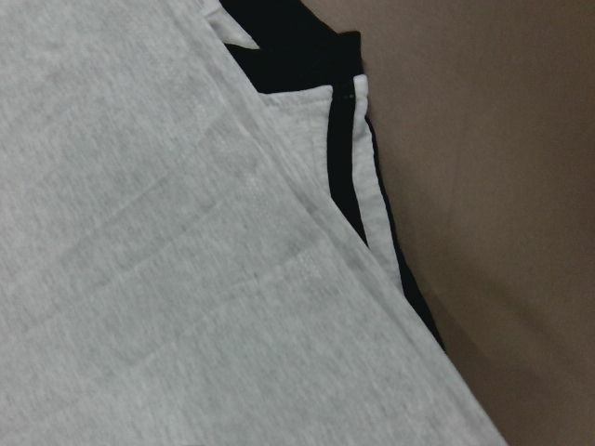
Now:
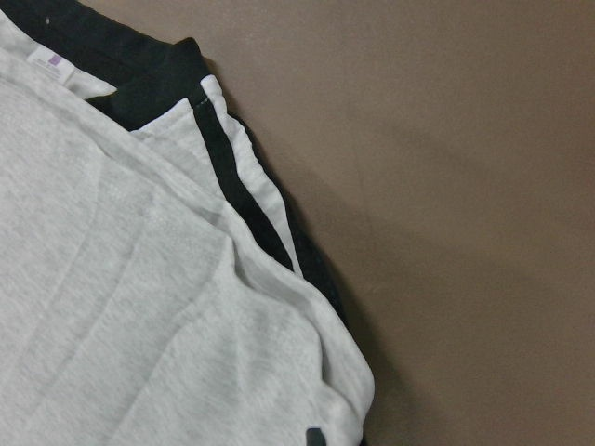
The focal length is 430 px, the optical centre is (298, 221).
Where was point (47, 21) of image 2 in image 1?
out of view
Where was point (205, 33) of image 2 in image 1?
[370, 35]
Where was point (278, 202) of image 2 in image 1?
[383, 219]
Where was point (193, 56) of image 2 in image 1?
[354, 50]
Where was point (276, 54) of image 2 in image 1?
[430, 83]
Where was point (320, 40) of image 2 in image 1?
[476, 88]
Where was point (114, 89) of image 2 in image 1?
[256, 47]
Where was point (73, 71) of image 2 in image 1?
[218, 9]
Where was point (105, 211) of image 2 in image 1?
[201, 157]
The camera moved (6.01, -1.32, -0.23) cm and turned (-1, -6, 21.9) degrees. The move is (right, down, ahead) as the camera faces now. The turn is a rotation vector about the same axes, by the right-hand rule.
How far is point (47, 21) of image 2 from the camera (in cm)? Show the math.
Same point in image 1: out of view, so can't triangulate
Depth by eye: about 21.7 cm
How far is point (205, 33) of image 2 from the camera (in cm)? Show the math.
Same point in image 1: (370, 35)
Lens distortion: small
Corrected for the turn = (370, 35) rotated by (1, 6, -21.9) degrees = (338, 1)
Disparity in x = 338 - 205 = 133 px
Pixels from centre = 338 - 298 = 40 px
Depth = (focal length * move right - pixels from centre * move ahead) / disparity = (430 * 6.01 - 40 * (-0.23)) / 133 = (2584.3 - (-9.2)) / 133 = 2593.5 / 133 = 19.5 cm
